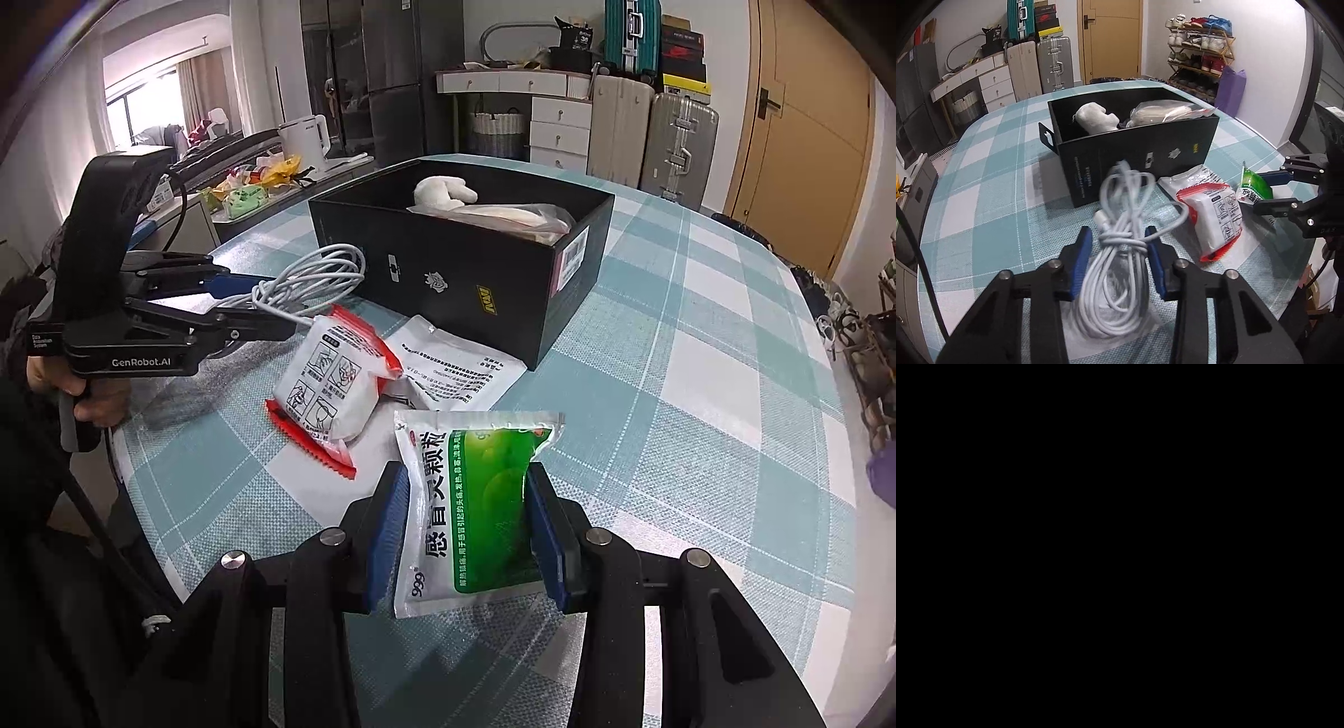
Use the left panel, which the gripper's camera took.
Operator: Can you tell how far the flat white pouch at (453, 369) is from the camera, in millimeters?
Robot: 176 millimeters
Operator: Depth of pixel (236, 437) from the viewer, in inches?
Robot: 6.2 inches
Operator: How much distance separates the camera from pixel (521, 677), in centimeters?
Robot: 8.8 centimeters
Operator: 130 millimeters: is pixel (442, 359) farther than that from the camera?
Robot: yes
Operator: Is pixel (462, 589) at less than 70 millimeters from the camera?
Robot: no
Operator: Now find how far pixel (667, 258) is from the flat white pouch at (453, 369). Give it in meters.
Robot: 0.261 meters
